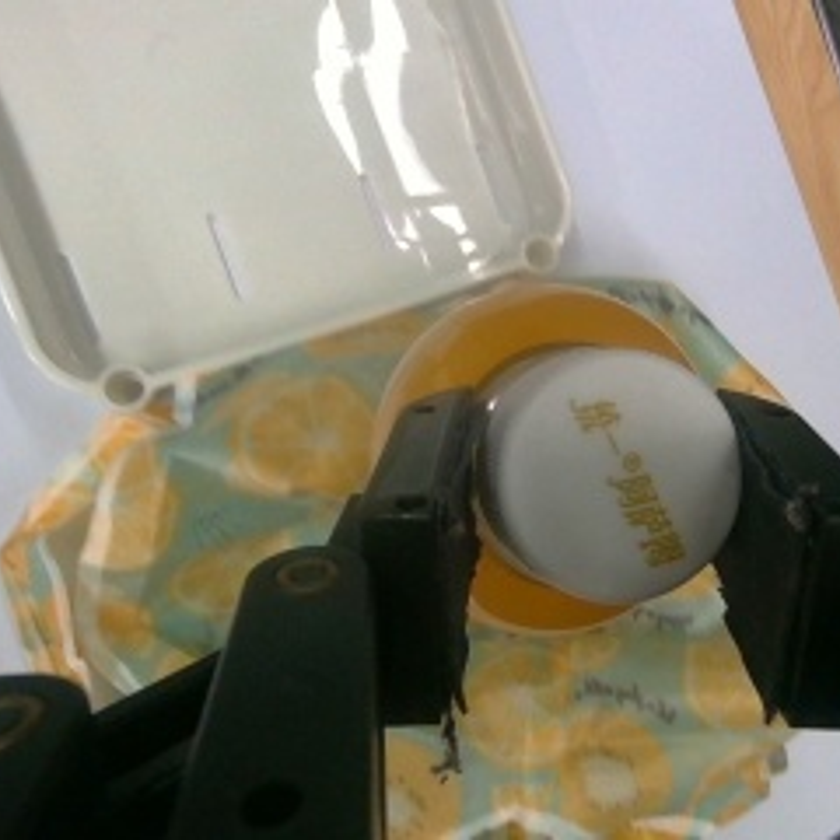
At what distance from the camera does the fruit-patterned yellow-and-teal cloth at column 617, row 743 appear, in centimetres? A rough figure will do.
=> 27
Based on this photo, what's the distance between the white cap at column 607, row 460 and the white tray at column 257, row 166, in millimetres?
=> 264
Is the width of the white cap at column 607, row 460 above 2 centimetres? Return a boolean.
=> true
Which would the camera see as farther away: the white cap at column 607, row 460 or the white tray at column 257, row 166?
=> white tray
